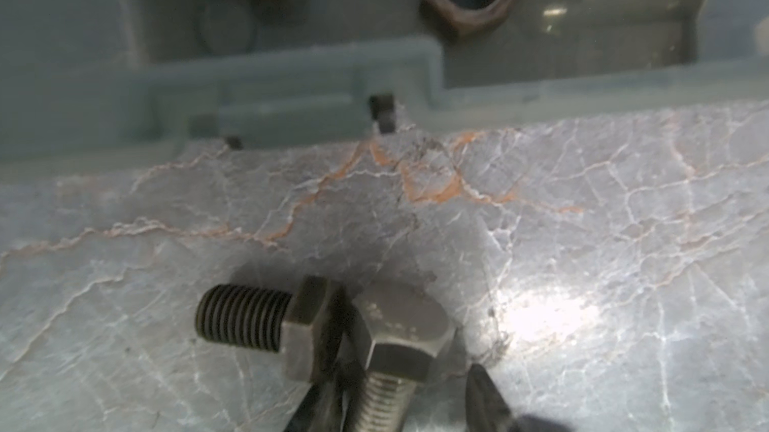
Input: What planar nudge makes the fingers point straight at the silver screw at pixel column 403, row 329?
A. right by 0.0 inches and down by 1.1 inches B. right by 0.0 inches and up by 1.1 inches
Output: B.
